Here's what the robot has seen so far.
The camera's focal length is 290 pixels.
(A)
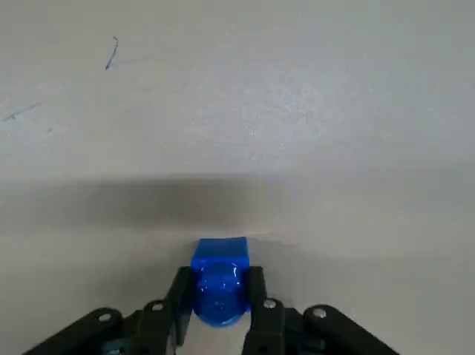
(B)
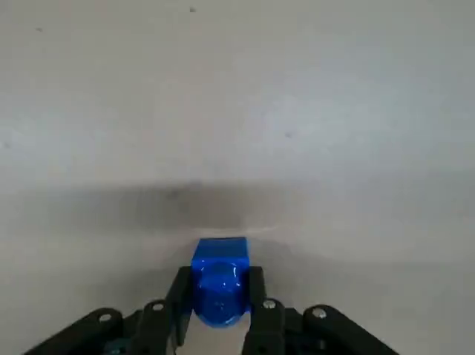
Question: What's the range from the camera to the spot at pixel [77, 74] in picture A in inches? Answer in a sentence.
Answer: In camera coordinates, the spot at pixel [77, 74] in picture A has a depth of 6.8 inches.

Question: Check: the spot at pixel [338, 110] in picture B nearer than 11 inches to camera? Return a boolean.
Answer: true

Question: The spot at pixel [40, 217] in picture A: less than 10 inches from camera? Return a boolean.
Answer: true

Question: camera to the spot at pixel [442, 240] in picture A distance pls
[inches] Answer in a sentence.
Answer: The distance from the camera to the spot at pixel [442, 240] in picture A is 7.3 inches.

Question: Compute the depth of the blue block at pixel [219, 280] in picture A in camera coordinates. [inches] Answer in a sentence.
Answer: In camera coordinates, the blue block at pixel [219, 280] in picture A has a depth of 5.3 inches.

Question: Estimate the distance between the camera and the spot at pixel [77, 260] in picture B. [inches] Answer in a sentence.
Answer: The depth at the spot at pixel [77, 260] in picture B is 7.8 inches.

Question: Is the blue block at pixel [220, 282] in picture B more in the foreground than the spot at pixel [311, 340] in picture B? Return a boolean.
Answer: false

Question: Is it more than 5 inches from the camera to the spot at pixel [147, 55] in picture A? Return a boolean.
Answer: true

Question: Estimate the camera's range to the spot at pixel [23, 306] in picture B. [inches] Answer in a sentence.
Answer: The photo places the spot at pixel [23, 306] in picture B at a depth of 7.9 inches.

